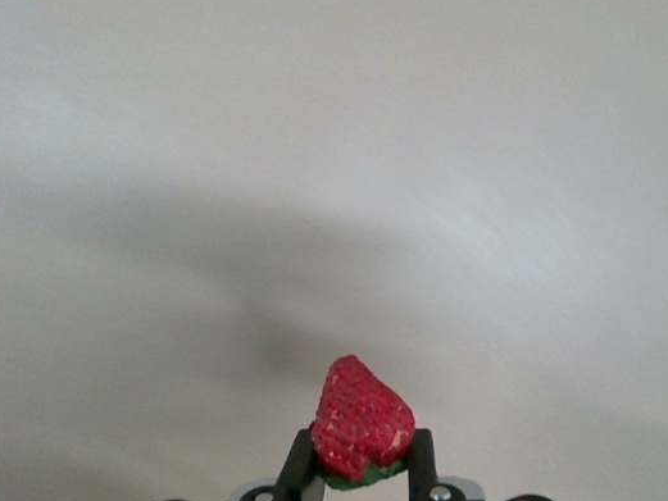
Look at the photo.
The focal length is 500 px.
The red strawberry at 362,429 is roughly 2.9 centimetres across.
